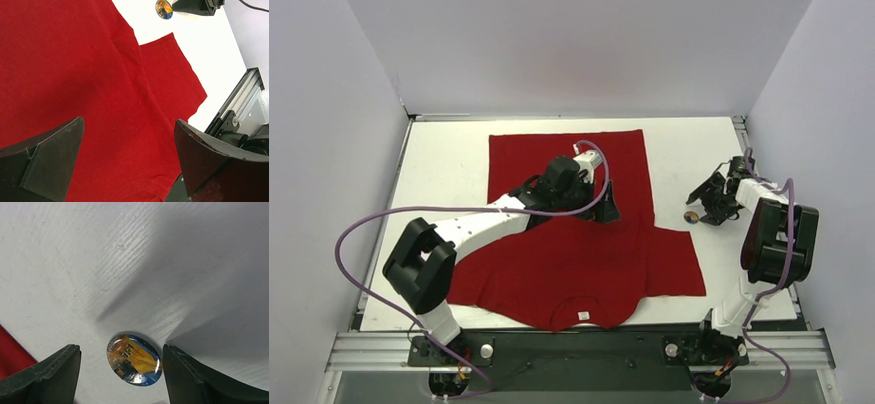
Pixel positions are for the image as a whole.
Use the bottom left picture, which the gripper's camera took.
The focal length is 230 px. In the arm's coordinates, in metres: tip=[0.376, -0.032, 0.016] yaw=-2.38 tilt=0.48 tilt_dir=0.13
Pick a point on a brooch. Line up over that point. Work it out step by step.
Brooch: pixel (134, 358)
Where the gripper would land: (123, 328)
Offset right in the picture: about 0.012 m
Offset up in the picture: about -0.020 m
Picture right, in the arm's axes = (cos(yaw), sin(yaw)) = (cos(-2.38), sin(-2.38)) = (-0.724, -0.690)
Picture up, in the arm's axes = (-sin(yaw), cos(yaw)) = (0.690, -0.724)
Move = offset right * picture right + offset up * picture up = 0.012 * (-0.724, -0.690) + (-0.020) * (0.690, -0.724) = (-0.022, 0.006) m
Target = tip + move = (0.376, -0.032) + (-0.022, 0.006) = (0.354, -0.026) m
Length of the move = sqrt((-0.022)^2 + 0.006^2) = 0.023 m
Already lined up (within 0.02 m)? 0.023 >= 0.02, so no
